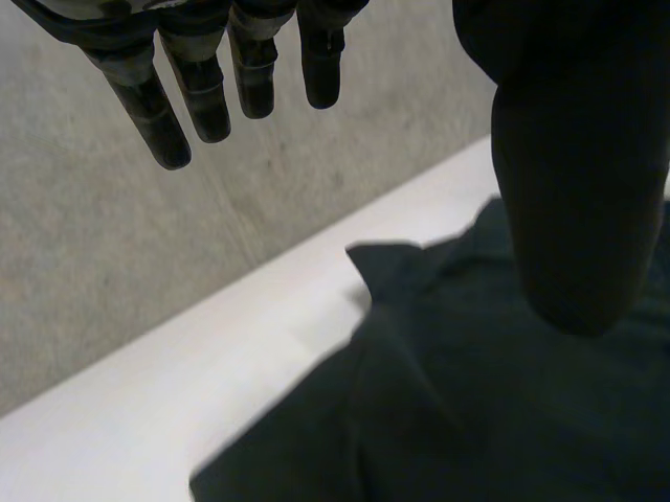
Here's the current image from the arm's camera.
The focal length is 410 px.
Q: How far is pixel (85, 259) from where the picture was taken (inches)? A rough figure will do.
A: 23 inches.
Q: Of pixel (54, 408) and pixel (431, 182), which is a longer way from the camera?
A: Pixel (431, 182).
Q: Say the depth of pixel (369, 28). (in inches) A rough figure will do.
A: 30 inches.
